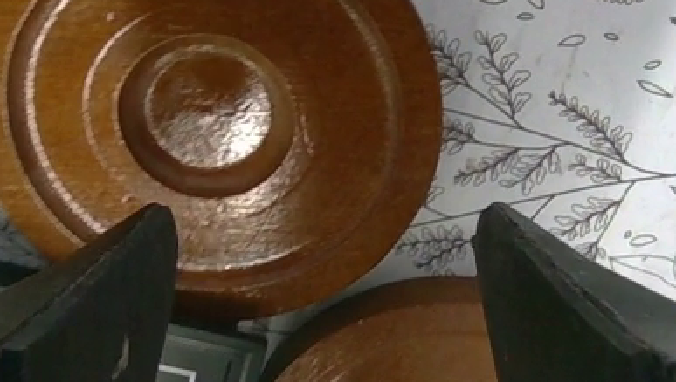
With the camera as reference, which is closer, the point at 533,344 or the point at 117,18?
the point at 533,344

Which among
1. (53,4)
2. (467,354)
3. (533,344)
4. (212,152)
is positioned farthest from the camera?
(467,354)

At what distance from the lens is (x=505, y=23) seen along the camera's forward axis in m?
0.171

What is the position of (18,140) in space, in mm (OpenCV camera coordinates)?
(-75, -12, 174)

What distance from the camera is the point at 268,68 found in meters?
0.169

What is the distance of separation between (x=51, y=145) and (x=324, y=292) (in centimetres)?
7.6

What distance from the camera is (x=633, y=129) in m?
0.184

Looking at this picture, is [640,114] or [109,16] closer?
[109,16]

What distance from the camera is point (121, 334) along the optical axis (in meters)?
0.110

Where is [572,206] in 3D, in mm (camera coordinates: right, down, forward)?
(59, 4, 194)

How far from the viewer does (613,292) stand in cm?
9.7

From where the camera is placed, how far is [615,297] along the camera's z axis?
0.315 feet

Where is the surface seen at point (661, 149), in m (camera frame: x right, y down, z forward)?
(0.079, -0.011, 0.186)

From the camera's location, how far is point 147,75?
0.558 ft

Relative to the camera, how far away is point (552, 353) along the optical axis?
9.9cm

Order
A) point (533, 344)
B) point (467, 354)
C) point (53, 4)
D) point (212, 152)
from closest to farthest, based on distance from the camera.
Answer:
point (533, 344) < point (53, 4) < point (212, 152) < point (467, 354)

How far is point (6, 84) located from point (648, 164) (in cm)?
15.4

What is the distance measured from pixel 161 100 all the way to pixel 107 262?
0.073 metres

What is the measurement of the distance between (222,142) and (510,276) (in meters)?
0.084

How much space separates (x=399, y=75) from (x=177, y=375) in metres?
0.094

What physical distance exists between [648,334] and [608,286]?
1.6 centimetres

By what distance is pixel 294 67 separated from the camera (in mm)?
168
